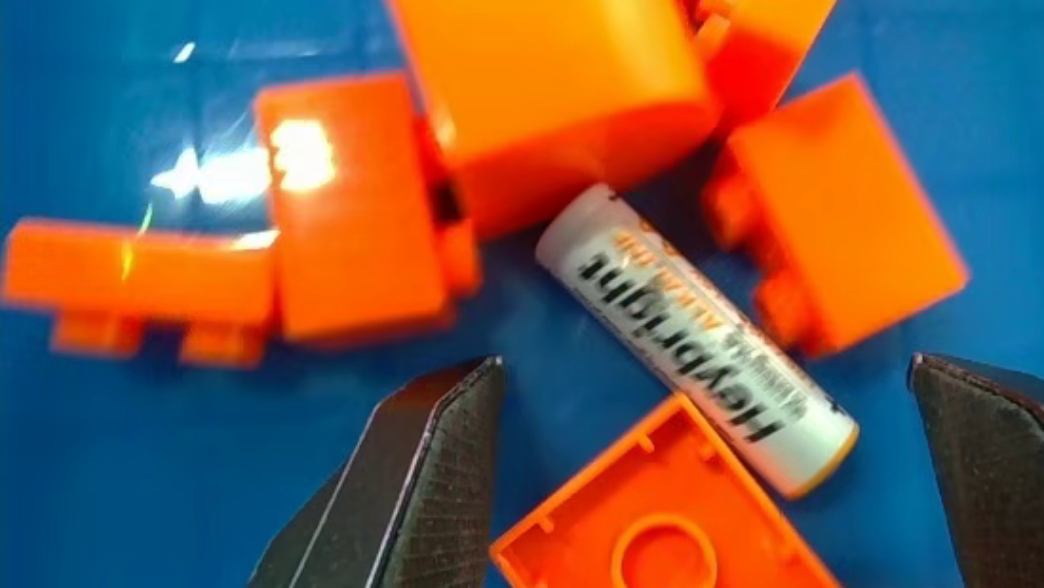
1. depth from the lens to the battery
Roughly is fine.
11 centimeters.
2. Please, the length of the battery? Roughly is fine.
5 centimeters.
